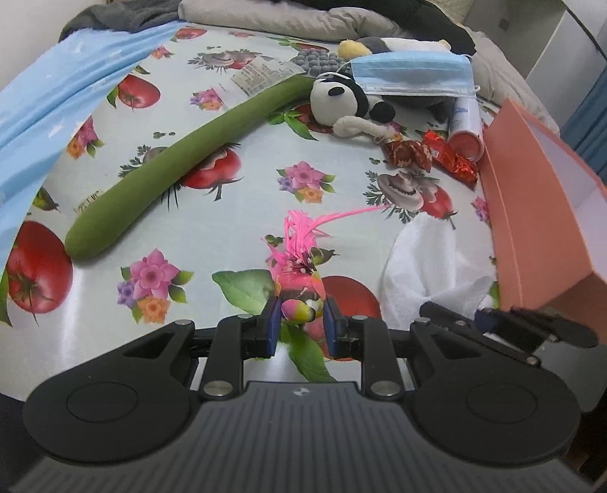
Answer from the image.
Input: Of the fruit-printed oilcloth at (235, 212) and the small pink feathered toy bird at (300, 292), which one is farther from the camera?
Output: The fruit-printed oilcloth
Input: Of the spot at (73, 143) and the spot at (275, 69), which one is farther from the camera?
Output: The spot at (275, 69)
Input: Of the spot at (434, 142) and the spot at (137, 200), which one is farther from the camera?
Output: The spot at (434, 142)
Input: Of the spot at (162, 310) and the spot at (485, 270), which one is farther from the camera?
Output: The spot at (485, 270)
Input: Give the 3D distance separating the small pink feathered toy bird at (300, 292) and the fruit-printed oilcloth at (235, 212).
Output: 0.113 metres
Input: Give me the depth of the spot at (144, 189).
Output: 0.207 metres
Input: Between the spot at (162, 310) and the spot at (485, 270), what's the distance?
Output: 0.315 metres
